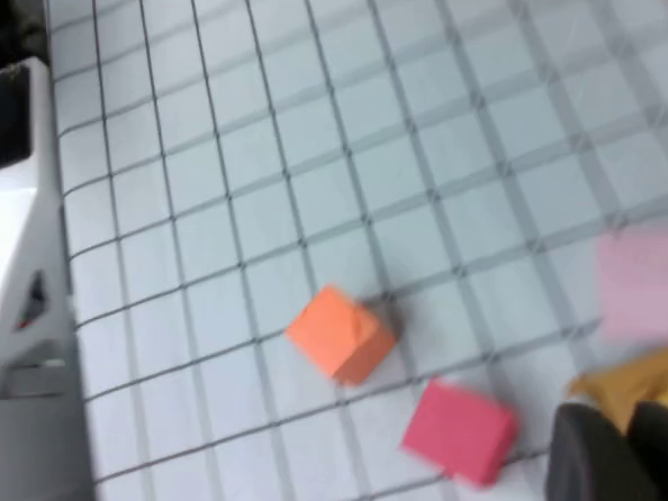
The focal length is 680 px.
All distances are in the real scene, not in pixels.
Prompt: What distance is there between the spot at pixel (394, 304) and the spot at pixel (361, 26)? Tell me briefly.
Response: 7.4 in

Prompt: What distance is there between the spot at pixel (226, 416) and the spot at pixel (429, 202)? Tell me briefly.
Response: 6.3 in

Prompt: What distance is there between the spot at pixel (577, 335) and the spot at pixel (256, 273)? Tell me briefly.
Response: 7.0 in

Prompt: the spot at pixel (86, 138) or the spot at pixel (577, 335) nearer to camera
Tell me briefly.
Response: The spot at pixel (577, 335) is the nearer one.

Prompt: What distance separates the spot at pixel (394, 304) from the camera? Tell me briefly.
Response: It's roughly 14.1 in from the lens.

